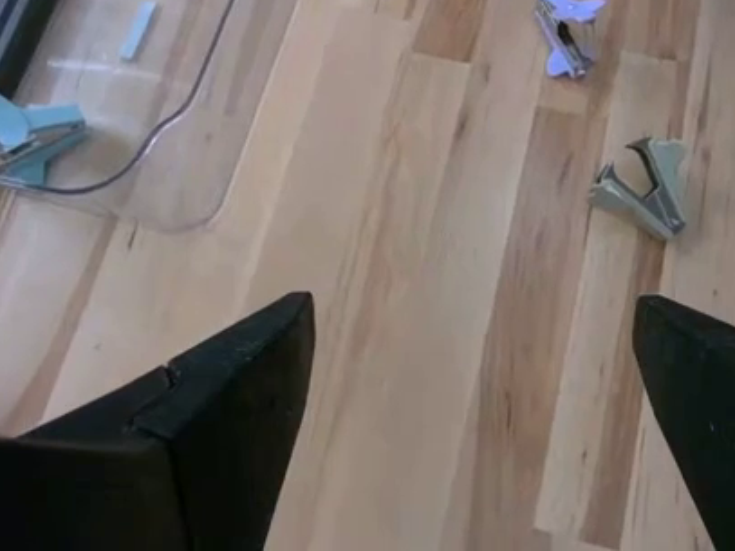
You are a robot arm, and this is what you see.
After a left-right flip of the image, is the light blue staple remover @ (22, 136) to the left or right of the small staple remover @ (658, 206)?
right

If a zoomed-in crop is centered on the light blue staple remover @ (22, 136) and I want it on the small staple remover @ (658, 206) instead, which way do I slide the crop, left or right?
right

